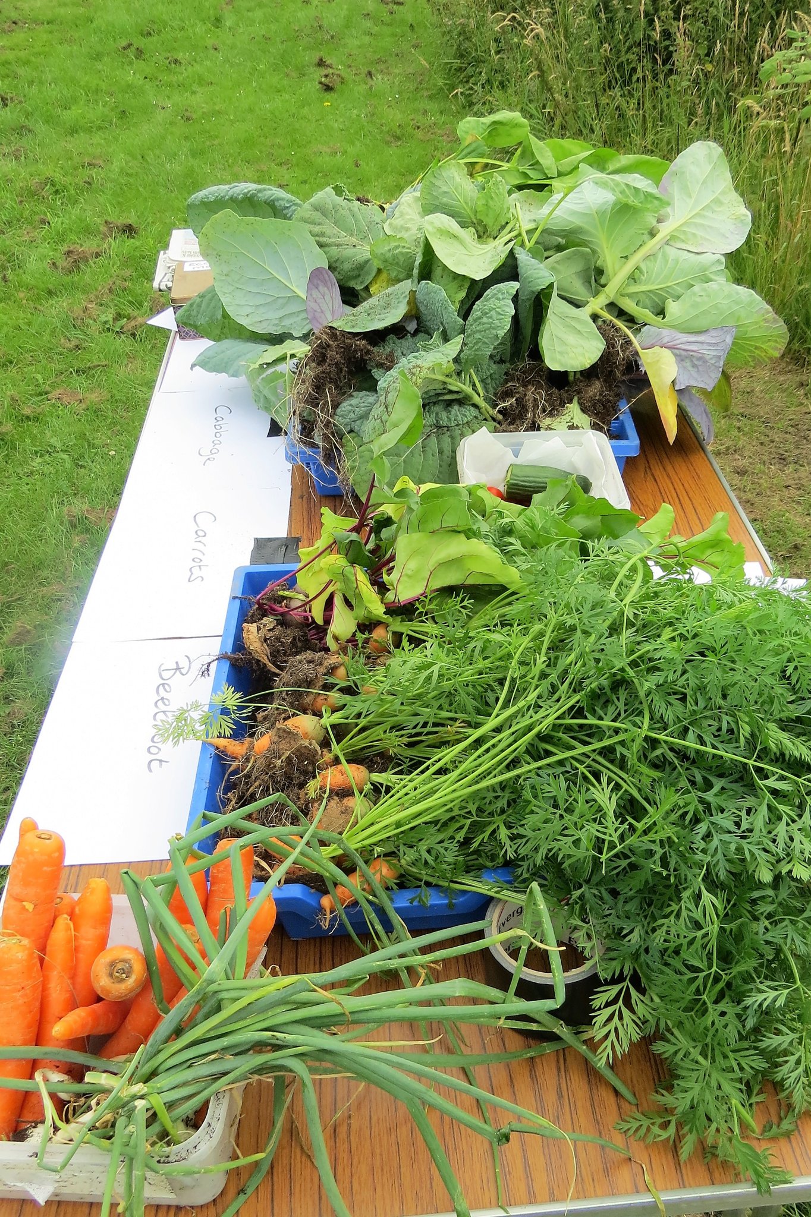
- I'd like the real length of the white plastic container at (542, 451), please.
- 17.3 centimetres
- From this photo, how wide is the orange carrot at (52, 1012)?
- 3.7 centimetres
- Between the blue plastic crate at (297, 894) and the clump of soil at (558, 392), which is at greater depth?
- the clump of soil
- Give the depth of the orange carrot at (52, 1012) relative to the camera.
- 64.2 centimetres
